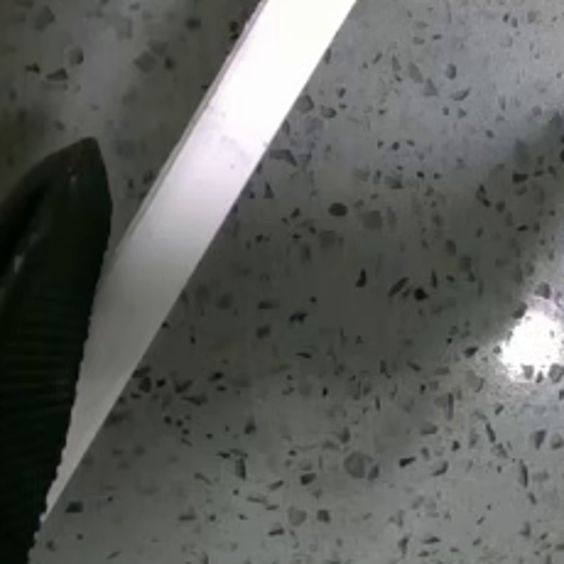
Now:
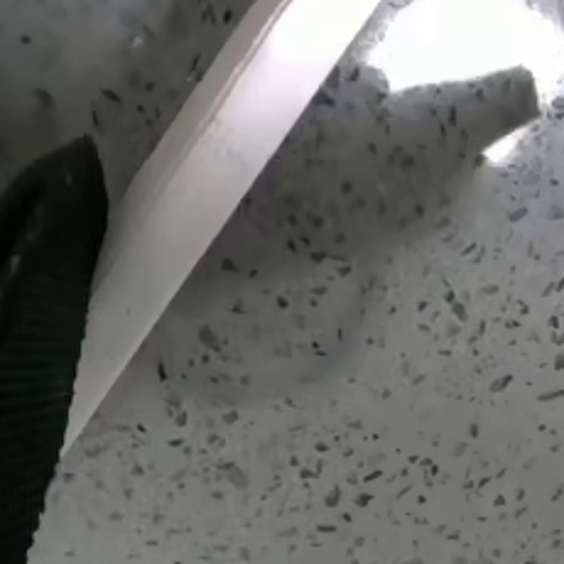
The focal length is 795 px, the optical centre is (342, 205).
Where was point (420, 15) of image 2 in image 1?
out of view
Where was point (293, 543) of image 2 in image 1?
out of view
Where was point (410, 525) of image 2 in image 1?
out of view
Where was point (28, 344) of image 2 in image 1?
on the gripper
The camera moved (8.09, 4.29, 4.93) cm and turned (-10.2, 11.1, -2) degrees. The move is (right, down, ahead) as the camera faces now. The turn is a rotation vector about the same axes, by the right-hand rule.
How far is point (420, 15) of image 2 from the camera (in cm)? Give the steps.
In image 1: out of view, so can't triangulate
Estimated depth ≈ 14.1 cm
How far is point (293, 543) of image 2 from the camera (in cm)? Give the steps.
In image 1: out of view, so can't triangulate
Estimated depth ≈ 17.2 cm
